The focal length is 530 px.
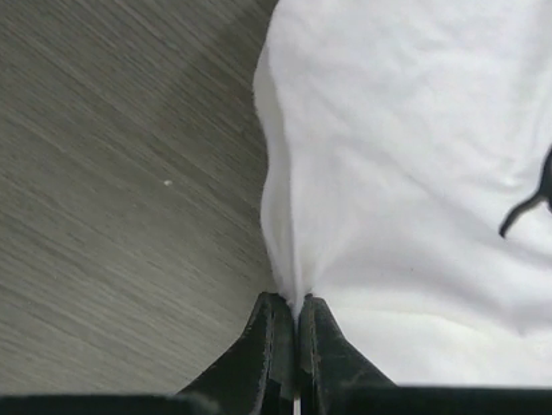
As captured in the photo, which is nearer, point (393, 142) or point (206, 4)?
point (206, 4)

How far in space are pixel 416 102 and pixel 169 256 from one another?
0.513 feet

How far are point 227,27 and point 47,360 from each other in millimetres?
180

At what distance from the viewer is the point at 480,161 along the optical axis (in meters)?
0.309

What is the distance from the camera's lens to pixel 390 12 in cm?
27.5

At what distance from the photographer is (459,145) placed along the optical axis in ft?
0.993

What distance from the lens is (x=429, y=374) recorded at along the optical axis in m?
0.322

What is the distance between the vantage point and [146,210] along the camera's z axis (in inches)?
10.04

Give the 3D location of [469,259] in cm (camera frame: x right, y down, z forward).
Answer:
(12.0, 3.2, 31.8)

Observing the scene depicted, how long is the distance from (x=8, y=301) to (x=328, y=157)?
168 millimetres

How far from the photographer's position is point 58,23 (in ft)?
0.746

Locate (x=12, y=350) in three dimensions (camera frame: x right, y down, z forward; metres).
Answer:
(-0.123, 0.067, 0.247)

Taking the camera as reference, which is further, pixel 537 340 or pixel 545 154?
pixel 537 340

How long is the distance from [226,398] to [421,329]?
26.5 centimetres

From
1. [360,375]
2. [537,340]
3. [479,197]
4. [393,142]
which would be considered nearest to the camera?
[360,375]

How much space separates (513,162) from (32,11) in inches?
10.54

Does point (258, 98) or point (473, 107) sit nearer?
point (258, 98)

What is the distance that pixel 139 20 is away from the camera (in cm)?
23.7

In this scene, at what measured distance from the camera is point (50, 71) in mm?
230

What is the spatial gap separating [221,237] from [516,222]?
19.1 centimetres

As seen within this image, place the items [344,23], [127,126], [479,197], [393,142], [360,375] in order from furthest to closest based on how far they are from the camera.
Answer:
[479,197], [393,142], [344,23], [127,126], [360,375]

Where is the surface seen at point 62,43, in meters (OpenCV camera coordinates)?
(-0.089, -0.068, 0.229)

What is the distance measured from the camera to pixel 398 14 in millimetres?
276
